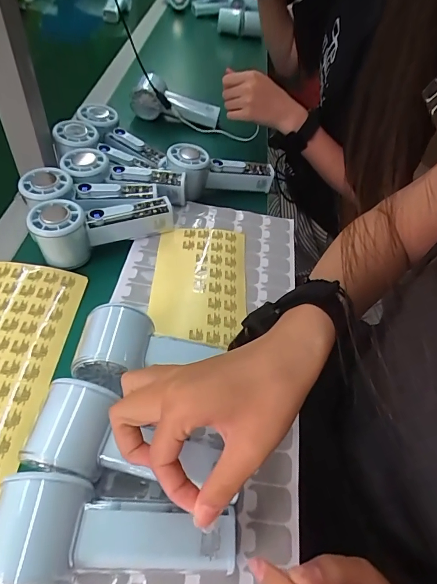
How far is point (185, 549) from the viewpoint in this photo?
239 millimetres

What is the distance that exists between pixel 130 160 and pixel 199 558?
1.520ft

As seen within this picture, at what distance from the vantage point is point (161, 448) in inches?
8.62

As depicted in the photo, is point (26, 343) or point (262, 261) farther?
point (262, 261)

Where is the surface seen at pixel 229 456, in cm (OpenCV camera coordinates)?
(0.6, 9.4, 21.3)

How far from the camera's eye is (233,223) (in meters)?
0.510

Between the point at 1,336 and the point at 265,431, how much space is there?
0.906 feet

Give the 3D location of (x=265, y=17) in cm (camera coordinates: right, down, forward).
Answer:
(9.8, -57.2, 80.8)

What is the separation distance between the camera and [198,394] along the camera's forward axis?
211 mm

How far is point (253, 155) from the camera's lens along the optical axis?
0.699 metres

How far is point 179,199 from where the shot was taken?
1.644 feet

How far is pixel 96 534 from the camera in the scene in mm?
234

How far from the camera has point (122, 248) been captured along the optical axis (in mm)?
457

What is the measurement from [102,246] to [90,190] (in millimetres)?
68

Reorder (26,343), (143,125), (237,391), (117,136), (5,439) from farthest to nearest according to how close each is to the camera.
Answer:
(143,125) > (117,136) > (26,343) > (5,439) > (237,391)

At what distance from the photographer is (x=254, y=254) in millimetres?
469

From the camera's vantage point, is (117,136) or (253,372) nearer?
(253,372)

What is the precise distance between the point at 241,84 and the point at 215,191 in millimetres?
192

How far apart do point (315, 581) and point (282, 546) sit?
0.258 feet

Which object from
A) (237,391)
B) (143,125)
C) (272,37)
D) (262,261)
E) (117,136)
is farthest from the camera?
(272,37)

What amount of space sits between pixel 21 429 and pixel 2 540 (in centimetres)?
10.8

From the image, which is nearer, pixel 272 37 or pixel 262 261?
pixel 262 261

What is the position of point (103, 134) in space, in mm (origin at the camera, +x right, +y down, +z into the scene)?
(-162, -222, 544)
